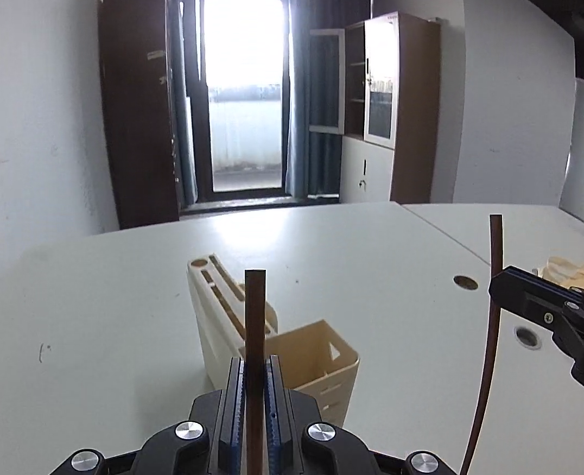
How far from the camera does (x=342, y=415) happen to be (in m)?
0.21

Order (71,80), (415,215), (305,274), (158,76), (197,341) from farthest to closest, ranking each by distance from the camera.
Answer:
(158,76) → (71,80) → (415,215) → (305,274) → (197,341)

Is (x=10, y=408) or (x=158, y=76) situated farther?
(x=158, y=76)

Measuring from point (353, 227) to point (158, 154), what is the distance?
5.355 feet

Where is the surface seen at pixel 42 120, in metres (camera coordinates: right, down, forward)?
(-0.894, -0.482, 0.927)

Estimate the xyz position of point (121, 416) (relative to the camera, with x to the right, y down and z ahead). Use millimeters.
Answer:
(-187, 194, 295)

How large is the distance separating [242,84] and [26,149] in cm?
251.4

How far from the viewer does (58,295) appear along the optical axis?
500 mm

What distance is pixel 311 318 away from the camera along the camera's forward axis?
18.85 inches

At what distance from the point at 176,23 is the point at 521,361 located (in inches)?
130.61

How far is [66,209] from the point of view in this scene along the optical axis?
3.814 ft

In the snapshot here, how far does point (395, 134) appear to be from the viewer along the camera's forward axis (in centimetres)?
222.4

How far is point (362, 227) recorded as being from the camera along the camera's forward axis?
0.82m

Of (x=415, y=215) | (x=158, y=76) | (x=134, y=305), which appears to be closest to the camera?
(x=134, y=305)

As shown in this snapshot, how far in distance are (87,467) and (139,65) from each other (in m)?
2.21

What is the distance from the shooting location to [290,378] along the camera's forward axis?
23.2 centimetres

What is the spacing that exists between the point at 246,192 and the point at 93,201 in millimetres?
1936

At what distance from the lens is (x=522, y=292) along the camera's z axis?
12.0 centimetres

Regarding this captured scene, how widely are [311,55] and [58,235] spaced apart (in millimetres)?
2699

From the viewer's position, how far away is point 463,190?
7.354 feet

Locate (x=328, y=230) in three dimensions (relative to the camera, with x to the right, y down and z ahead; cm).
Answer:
(8.7, -1.8, 79.1)

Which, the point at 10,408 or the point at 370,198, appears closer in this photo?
the point at 10,408

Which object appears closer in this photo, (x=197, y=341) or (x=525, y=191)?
(x=197, y=341)
